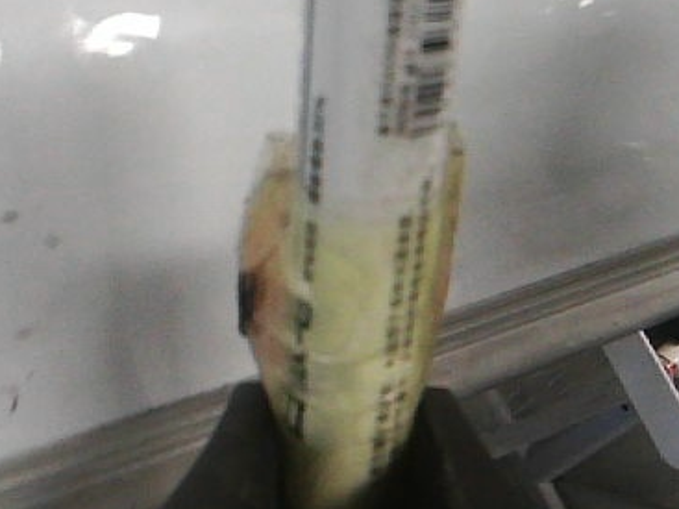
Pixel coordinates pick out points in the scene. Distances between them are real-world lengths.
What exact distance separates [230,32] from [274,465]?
74mm

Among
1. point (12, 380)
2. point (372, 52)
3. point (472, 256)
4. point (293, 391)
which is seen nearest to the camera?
point (372, 52)

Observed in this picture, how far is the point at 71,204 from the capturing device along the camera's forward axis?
13.6 centimetres

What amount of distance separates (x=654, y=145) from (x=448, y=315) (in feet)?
0.21

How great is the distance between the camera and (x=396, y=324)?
8.9cm

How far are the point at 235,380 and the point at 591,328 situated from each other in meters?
0.09

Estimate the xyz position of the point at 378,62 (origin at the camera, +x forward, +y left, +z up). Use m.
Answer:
(0.074, -0.003, 0.016)

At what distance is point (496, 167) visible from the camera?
0.18 m

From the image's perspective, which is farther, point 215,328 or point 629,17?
point 629,17

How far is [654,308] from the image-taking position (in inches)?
8.74

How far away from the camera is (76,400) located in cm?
14.7

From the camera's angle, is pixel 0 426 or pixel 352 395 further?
pixel 0 426

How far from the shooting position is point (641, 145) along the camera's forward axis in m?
0.20

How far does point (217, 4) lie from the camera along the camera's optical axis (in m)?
0.14

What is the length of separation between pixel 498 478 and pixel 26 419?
0.271ft

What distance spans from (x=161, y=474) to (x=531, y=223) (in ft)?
0.29

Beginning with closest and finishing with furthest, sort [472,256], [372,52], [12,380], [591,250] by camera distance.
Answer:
[372,52] → [12,380] → [472,256] → [591,250]

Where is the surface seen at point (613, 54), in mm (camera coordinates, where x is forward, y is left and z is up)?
(190, -58, 42)

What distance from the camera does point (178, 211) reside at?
0.15 m

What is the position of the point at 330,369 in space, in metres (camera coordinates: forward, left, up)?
(0.091, 0.001, -0.011)

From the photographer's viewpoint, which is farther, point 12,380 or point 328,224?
point 12,380

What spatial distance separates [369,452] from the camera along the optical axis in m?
0.10

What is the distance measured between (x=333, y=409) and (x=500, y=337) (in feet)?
0.36
